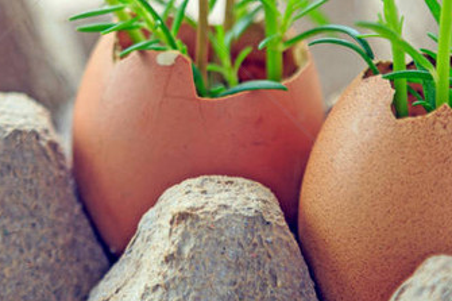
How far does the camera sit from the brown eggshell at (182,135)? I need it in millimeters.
288 mm
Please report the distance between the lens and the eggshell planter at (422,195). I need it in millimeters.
260 mm
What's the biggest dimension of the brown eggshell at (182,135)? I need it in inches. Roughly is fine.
2 in
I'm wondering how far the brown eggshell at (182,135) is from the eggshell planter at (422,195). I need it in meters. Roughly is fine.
0.05 m
